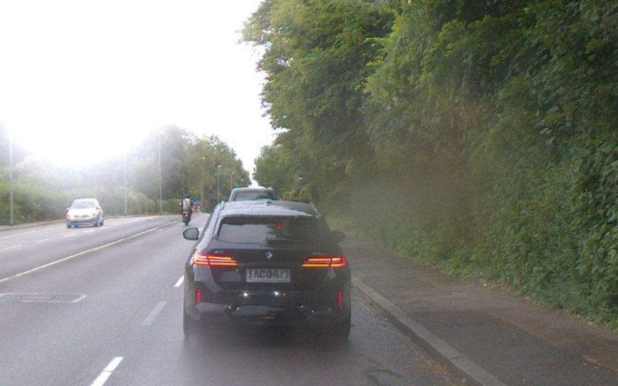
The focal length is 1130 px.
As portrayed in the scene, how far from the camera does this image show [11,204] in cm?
7472

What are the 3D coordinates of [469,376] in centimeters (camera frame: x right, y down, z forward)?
(142, 155, 1009)

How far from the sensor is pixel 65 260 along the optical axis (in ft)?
91.0

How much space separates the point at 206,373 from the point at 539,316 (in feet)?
15.1

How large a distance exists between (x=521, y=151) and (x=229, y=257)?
6.33 meters

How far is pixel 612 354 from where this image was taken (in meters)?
10.6

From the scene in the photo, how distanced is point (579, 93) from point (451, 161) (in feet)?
33.4

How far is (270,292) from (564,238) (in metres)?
4.32

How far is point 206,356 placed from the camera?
37.8ft

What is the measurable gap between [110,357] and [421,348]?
321 cm

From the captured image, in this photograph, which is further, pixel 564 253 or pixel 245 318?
pixel 564 253

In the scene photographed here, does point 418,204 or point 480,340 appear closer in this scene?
point 480,340

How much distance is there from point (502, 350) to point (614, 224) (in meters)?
2.22

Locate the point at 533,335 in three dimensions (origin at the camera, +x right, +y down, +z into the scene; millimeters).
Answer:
(2382, 1446, 12136)

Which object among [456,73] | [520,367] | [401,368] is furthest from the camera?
[456,73]

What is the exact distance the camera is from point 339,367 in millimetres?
11604

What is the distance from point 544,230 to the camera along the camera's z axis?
14574mm

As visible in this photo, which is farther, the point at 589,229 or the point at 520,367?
the point at 589,229

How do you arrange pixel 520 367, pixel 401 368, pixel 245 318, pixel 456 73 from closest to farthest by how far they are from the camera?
pixel 520 367
pixel 401 368
pixel 245 318
pixel 456 73

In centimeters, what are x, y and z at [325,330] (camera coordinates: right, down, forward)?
(17, 136, 1177)

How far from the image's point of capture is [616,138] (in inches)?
460

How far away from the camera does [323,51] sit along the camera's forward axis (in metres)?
30.5

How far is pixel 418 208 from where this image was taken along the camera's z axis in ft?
78.3
